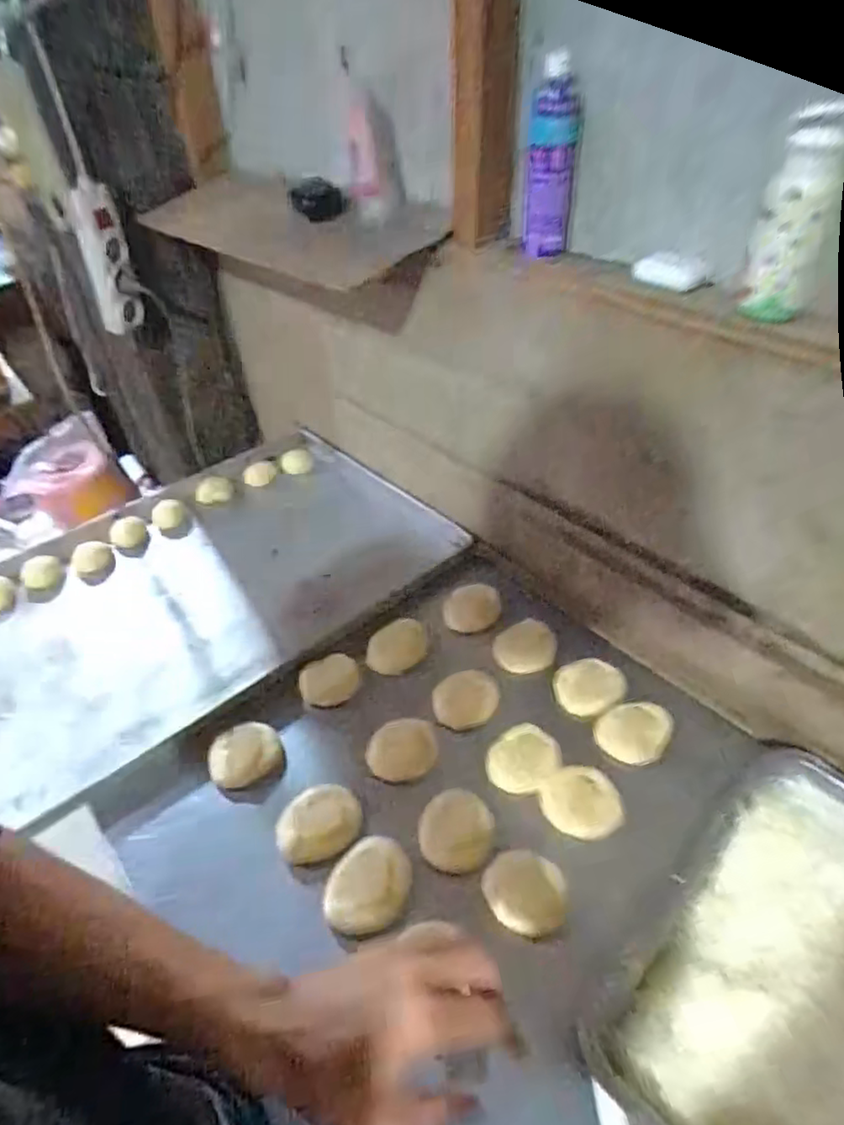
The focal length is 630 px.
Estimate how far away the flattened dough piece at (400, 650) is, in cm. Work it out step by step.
Opposite edges: (366, 647), (428, 647)
Real size: about 7.6 cm
Apparent size = 428 - 366 = 62 px
Distance = focal length * real size / apparent size = 630 * 7.6 / 62 = 77.2 cm
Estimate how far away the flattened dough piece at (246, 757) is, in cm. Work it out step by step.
Opposite edges: (207, 757), (284, 757)
Real size: about 8.3 cm
Apparent size = 284 - 207 = 77 px
Distance = focal length * real size / apparent size = 630 * 8.3 / 77 = 67.9 cm
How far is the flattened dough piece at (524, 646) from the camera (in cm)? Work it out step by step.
Opposite edges: (492, 647), (557, 647)
Real size: about 7.9 cm
Apparent size = 557 - 492 = 65 px
Distance = focal length * real size / apparent size = 630 * 7.9 / 65 = 76.6 cm
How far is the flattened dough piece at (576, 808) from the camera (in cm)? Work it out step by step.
Opposite edges: (539, 803), (622, 803)
Real size: about 8.1 cm
Apparent size = 622 - 539 = 83 px
Distance = focal length * real size / apparent size = 630 * 8.1 / 83 = 61.5 cm
